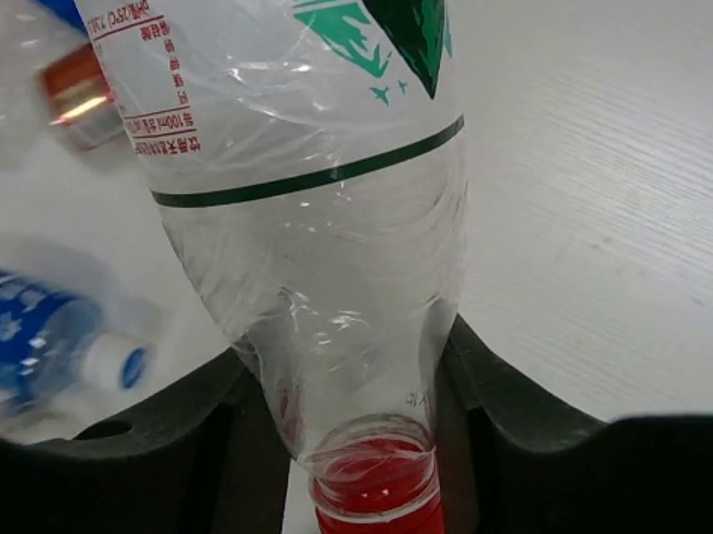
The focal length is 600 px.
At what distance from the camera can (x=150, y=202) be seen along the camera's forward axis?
375mm

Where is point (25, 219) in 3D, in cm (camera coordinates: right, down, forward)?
(-21.3, -3.1, 39.4)

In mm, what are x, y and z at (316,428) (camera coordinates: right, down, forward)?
(-7, 27, 104)

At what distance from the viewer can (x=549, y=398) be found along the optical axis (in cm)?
8.6

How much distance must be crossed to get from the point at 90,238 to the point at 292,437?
322 mm

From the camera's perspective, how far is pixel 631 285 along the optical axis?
31.7 centimetres

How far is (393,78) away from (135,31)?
0.113 ft

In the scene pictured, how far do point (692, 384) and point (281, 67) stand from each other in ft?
1.02

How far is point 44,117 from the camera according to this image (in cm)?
39.1

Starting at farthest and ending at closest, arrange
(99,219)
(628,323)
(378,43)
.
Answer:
(99,219) > (628,323) > (378,43)

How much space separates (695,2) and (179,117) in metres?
0.33

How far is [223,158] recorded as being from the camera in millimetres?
83

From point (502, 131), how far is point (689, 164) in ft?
0.33

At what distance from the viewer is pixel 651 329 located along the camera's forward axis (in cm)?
31.6

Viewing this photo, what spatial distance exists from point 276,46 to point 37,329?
1.003 feet

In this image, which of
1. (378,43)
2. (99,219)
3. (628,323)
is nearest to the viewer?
(378,43)

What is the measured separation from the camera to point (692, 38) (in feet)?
1.02

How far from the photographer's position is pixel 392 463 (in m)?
0.11

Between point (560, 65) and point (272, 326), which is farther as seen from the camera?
point (560, 65)

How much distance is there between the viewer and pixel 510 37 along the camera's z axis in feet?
1.08

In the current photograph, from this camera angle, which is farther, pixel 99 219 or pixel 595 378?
pixel 99 219

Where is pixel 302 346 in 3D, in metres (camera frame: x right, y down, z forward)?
(-0.008, 0.013, 0.097)

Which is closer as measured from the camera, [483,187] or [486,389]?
[486,389]
